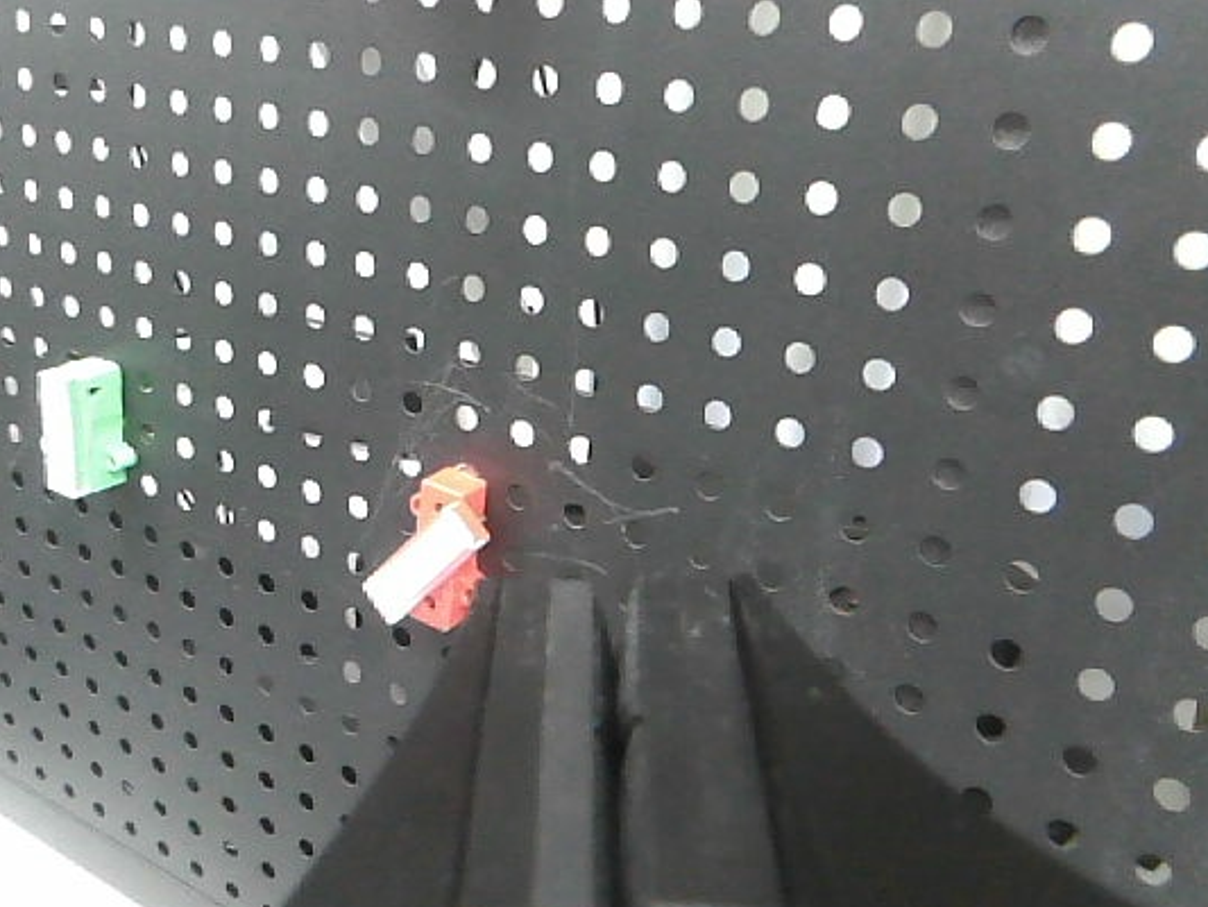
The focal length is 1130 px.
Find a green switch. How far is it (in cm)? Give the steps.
Pixel: (82, 413)
Edge pixels: (71, 363), (95, 490)
Span in pixels = sqrt((95 - 71)^2 + (490 - 363)^2) = 129 px
Physical span ≈ 3.7 cm
Depth = focal length * physical span / span in pixels = 1130 * 3.7 / 129 = 32.4 cm
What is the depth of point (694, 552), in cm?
24.6
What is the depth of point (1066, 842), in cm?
22.1
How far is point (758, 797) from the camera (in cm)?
7.9
